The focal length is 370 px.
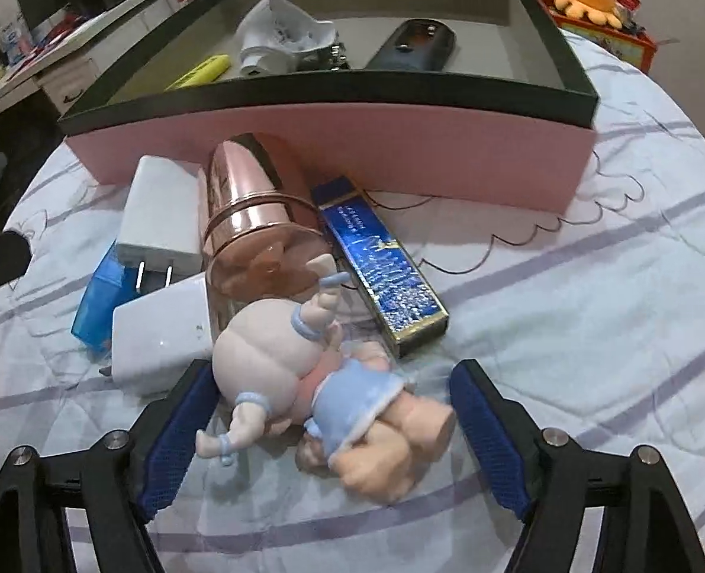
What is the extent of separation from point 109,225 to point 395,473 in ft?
0.640

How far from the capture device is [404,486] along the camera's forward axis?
9.3cm

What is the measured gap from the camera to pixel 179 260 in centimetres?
13.7

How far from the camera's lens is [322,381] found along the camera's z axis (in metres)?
0.098

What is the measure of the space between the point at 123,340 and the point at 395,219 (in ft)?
0.398

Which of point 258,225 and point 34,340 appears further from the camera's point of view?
point 34,340

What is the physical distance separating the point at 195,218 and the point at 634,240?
0.195m

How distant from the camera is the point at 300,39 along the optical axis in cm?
19.2

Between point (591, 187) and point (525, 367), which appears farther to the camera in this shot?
point (591, 187)

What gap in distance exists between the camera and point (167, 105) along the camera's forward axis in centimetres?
13.7

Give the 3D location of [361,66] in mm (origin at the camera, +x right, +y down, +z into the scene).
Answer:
(8, -146, 212)

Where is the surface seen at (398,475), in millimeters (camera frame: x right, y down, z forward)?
(12, 50, 87)

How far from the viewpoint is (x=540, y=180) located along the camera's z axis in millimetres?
131

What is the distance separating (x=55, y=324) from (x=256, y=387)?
14.1 cm

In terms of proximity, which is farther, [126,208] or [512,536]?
[126,208]

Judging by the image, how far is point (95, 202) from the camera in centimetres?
19.0

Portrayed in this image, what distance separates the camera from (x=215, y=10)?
0.264 meters

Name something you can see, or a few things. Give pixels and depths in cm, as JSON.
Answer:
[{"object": "doll", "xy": [316, 387], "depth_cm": 9.8}, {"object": "white charger", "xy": [161, 332], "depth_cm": 11.9}, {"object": "rose-gold cylinder", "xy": [257, 227], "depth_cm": 11.1}]
